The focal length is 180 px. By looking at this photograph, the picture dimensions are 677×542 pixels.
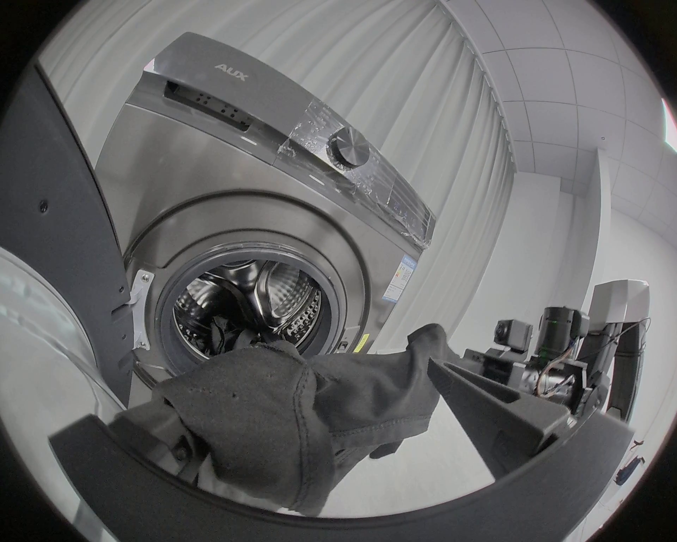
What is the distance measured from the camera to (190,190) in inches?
6.41

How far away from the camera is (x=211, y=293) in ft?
1.579

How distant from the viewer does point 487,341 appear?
175.4 cm

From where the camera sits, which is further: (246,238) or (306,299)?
(306,299)

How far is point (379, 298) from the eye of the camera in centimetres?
39.3

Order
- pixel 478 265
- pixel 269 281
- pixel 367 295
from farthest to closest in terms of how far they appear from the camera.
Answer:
pixel 478 265
pixel 269 281
pixel 367 295

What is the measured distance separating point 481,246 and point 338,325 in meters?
2.067

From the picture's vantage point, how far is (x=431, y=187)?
95.1cm

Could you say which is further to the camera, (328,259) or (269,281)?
(269,281)

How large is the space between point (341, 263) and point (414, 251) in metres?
0.191

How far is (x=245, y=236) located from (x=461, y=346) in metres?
2.640

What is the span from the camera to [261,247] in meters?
0.233

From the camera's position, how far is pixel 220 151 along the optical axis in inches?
6.35

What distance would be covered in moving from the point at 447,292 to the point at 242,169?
1791mm

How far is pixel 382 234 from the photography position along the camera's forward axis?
0.325 meters

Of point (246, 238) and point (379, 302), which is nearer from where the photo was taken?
point (246, 238)

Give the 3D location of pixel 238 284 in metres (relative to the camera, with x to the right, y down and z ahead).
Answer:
(-0.296, 0.042, 0.502)

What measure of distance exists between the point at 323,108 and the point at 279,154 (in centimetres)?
9.6

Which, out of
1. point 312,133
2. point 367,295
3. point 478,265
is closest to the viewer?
point 312,133

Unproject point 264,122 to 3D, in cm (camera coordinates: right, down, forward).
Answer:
(-8.4, -16.8, 16.4)

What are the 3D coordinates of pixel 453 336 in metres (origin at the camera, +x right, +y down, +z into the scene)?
(1.515, 0.875, 2.090)

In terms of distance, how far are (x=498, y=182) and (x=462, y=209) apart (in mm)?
1062

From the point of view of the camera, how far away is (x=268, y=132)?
175mm
